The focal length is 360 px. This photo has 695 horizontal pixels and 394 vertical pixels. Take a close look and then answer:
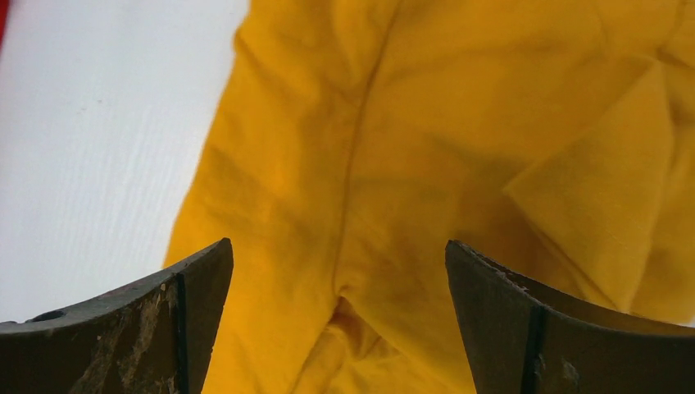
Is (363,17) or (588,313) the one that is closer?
(588,313)

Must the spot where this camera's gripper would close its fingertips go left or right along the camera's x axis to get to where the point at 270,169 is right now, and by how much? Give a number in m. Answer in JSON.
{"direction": "left", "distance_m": 0.034}

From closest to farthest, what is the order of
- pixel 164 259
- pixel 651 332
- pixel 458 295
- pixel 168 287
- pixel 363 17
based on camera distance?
1. pixel 651 332
2. pixel 168 287
3. pixel 458 295
4. pixel 363 17
5. pixel 164 259

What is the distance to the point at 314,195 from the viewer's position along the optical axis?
0.17m

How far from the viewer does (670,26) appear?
0.13 metres

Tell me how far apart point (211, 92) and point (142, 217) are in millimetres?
87

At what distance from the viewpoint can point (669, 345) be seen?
48 millimetres

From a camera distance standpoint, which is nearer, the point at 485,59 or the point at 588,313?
the point at 588,313

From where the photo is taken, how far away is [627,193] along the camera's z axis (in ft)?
0.44

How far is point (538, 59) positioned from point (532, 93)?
0.01m

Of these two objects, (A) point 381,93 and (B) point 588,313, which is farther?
(A) point 381,93

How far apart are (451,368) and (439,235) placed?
0.204 ft

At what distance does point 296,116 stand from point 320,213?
47mm

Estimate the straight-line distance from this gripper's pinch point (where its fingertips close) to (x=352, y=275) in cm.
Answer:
2.6

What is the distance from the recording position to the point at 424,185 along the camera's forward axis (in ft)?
0.52

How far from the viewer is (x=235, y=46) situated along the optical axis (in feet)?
0.58

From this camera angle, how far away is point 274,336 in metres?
0.18

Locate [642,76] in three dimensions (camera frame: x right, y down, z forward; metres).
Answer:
(0.110, -0.046, 0.131)

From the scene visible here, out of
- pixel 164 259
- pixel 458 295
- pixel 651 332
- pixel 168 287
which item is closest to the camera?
pixel 651 332

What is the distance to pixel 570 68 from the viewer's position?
0.452ft

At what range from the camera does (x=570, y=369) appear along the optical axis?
2.67 inches

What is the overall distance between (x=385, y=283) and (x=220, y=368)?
11.2 cm

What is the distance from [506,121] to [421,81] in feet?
0.13

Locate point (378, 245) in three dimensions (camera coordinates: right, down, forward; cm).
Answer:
(1.4, 2.2, 16.6)

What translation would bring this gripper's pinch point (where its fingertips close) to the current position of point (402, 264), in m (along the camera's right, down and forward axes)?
(0.029, 0.010, 0.017)

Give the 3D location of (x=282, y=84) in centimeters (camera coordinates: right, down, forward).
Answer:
(-3.1, -5.4, 16.6)

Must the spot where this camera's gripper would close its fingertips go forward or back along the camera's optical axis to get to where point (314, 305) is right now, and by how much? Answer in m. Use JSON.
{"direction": "forward", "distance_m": 0.025}
